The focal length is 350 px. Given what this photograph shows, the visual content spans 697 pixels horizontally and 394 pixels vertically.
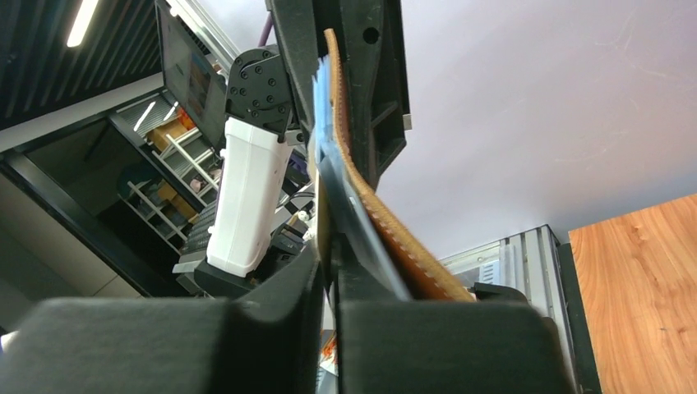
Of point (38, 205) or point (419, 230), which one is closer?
point (419, 230)

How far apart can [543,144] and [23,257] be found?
451.6 cm

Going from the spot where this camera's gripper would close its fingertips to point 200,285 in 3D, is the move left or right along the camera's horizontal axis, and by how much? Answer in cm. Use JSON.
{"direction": "left", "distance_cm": 15.3}

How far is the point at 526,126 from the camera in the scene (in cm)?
56.2

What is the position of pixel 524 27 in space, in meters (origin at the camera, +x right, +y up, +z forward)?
(0.252, 0.235, 0.492)

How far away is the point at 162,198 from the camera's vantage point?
4.339 meters

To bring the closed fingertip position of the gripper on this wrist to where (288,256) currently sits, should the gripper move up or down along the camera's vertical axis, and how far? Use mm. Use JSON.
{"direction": "down", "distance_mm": 58}

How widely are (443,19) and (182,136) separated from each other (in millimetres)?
4366

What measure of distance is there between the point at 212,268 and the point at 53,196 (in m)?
4.182

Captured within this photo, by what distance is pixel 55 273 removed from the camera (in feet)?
11.497

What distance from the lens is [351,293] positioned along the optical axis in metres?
0.083

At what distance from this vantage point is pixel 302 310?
0.071 meters

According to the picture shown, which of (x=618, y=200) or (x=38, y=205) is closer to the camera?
(x=618, y=200)

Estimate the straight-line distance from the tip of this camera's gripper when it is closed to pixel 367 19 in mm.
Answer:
106

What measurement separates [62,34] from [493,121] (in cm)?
378.2

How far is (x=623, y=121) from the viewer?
509 millimetres

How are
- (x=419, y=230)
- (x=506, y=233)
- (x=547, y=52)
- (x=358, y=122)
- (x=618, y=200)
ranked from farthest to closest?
1. (x=419, y=230)
2. (x=506, y=233)
3. (x=618, y=200)
4. (x=547, y=52)
5. (x=358, y=122)

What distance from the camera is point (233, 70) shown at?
0.301m

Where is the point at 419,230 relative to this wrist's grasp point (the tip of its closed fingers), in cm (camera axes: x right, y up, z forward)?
(16.2, -5.5, 59.6)

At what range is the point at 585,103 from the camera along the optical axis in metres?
0.515

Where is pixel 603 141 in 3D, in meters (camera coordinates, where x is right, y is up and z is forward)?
(0.393, 0.081, 0.533)

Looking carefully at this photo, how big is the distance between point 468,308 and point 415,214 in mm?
707

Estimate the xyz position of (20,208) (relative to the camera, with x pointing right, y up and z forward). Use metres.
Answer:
(-3.176, -0.136, 3.423)

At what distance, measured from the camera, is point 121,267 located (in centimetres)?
369.4

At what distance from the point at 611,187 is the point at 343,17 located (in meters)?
0.588

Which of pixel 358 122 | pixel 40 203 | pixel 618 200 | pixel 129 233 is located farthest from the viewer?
pixel 129 233
